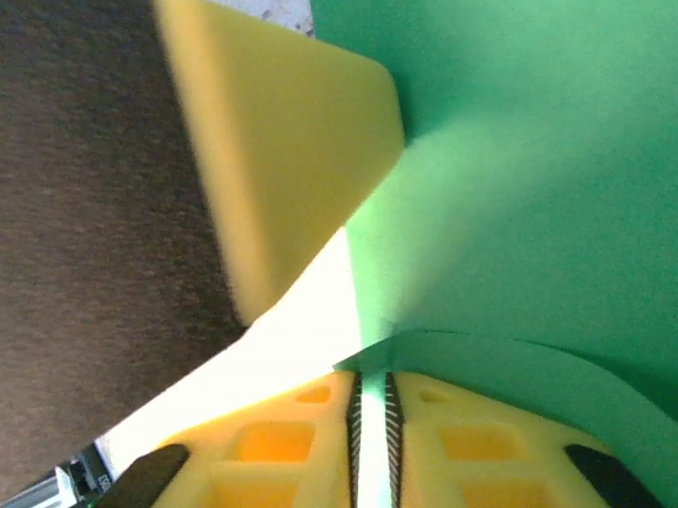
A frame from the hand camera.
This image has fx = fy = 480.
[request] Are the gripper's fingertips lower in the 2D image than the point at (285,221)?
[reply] yes
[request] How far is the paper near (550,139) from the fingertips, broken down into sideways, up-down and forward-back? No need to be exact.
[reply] 2 centimeters right / 5 centimeters up / 0 centimeters back
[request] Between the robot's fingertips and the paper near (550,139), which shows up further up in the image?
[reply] the paper near (550,139)
